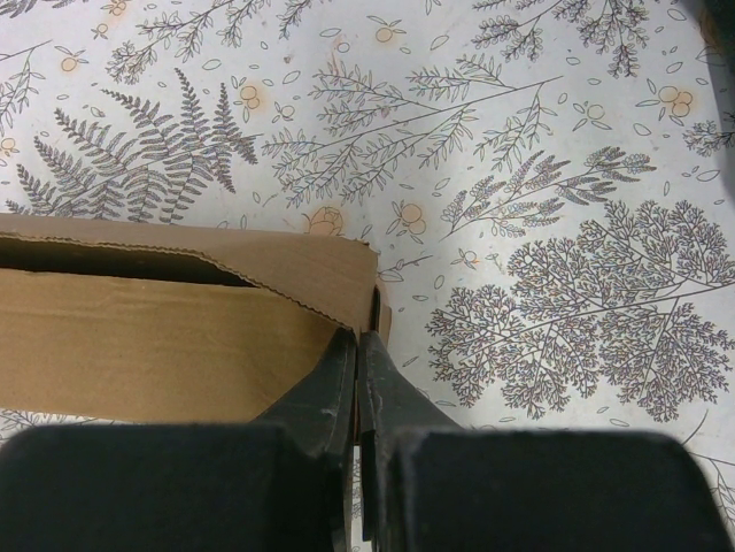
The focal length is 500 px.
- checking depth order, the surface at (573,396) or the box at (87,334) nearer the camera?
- The box at (87,334).
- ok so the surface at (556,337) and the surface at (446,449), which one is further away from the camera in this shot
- The surface at (556,337).
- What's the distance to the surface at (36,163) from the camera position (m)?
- 0.27 metres.
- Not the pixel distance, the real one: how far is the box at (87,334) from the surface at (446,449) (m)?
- 0.17 metres.
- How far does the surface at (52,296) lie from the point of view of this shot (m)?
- 0.17 metres.
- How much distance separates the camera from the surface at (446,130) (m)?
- 0.26 metres.
